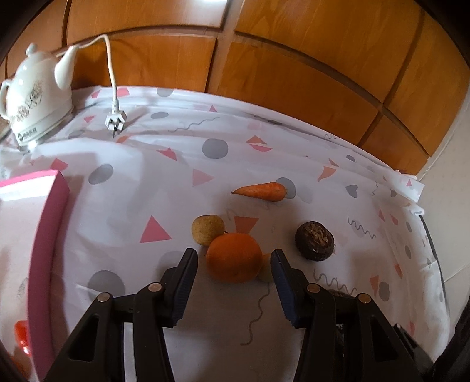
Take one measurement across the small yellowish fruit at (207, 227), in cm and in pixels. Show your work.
True size ~ 2.8 cm
Edges: (193, 239), (220, 217)
Size in the image = sqrt((220 - 193)**2 + (239 - 217)**2) = 35 px
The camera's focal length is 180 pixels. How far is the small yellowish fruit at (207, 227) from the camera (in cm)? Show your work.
Distance = focal length * true size / size in the image = 180 * 2.8 / 35 = 14.4 cm
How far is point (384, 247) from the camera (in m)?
0.207
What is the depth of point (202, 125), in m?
0.250
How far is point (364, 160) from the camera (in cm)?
35.6
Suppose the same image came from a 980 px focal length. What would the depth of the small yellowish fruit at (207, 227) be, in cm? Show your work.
Distance = focal length * true size / size in the image = 980 * 2.8 / 35 = 78.4 cm
